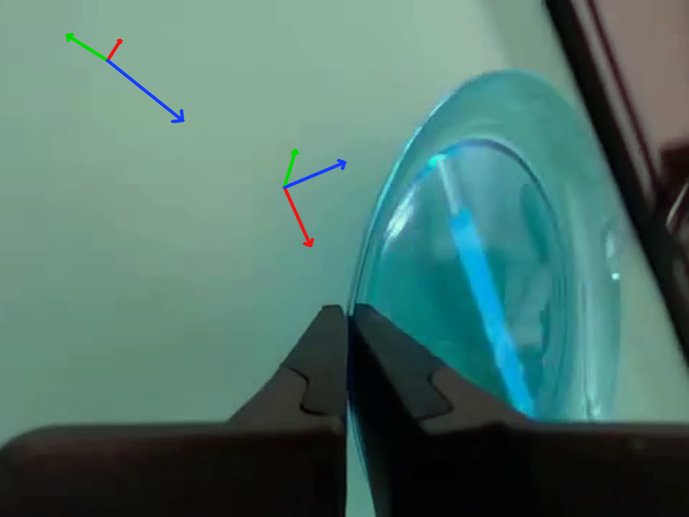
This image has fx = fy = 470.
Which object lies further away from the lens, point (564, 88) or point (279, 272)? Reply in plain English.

Out of point (564, 88) and point (279, 272), the one further from the camera is point (564, 88).

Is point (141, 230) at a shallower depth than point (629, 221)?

yes

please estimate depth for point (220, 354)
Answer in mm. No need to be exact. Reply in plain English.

The camera sees point (220, 354) at a depth of 125 mm.

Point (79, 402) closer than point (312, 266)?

yes

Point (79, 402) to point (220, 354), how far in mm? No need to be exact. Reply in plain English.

The Euclidean distance from point (79, 402) to point (220, 354) measures 36 mm.

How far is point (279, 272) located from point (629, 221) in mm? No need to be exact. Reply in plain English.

distance from point (279, 272) to point (629, 221) is roughly 174 mm

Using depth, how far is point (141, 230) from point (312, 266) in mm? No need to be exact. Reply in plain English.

The distance separating point (141, 230) and point (312, 266) is roughly 50 mm.

